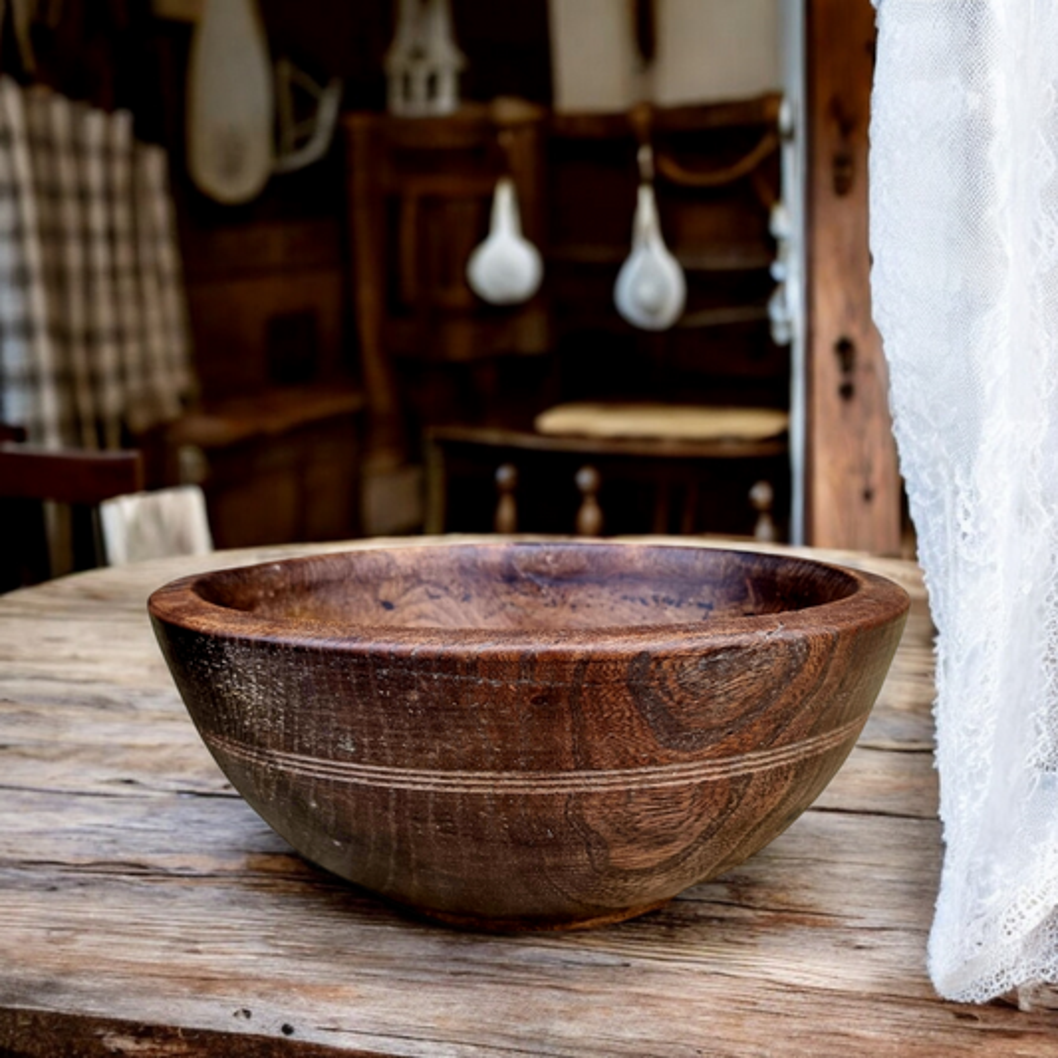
Is point 126,872 nearer than 40 cm to the camera or not? True or false? False
Tell me how far into the scene the bowl interior sits, measured from the camera. Use centimetres. Just the number. 92.5
Let me know the depth of the wooden bowl. Use centimetres. Just the number. 78.4
What depth would a depth sensor at the camera report for the bowl rim (centimetres)? Just the number. 78.5
